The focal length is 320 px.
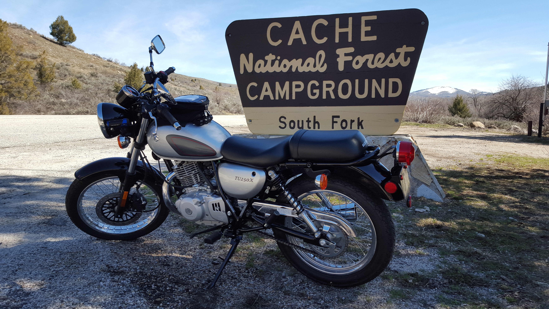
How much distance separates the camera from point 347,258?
2537 mm

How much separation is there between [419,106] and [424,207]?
64.5 ft

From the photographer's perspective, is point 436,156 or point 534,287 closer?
point 534,287

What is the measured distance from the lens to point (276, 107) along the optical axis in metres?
4.61

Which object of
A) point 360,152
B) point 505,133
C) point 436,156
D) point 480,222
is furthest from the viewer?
point 505,133

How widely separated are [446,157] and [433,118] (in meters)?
14.6

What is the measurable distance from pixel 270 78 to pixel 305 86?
0.51 m

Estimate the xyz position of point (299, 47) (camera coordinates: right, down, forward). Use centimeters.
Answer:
(34, -147, 442)

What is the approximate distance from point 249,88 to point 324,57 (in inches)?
44.9

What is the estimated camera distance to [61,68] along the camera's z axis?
38594 mm

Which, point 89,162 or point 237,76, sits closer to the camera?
point 237,76

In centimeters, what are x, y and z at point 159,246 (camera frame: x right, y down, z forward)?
(-106, 86, 299)

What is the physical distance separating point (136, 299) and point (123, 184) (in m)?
1.09

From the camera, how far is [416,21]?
13.0 ft

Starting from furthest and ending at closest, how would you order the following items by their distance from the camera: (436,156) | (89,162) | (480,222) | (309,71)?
1. (436,156)
2. (89,162)
3. (309,71)
4. (480,222)

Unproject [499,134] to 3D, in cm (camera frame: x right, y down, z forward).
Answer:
(990, -90, 1417)

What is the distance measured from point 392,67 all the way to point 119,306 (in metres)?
3.86

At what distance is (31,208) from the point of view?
12.4 ft

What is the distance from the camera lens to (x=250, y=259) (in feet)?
9.14

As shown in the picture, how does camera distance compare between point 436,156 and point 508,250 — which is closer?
point 508,250

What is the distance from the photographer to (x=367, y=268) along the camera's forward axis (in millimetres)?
2260

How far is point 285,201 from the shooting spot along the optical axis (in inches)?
93.0

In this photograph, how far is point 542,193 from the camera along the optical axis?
4.56 m
